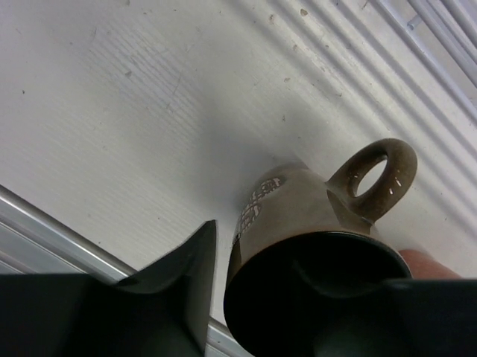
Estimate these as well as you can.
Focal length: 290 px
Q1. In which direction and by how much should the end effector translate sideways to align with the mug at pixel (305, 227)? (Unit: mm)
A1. right 21 mm

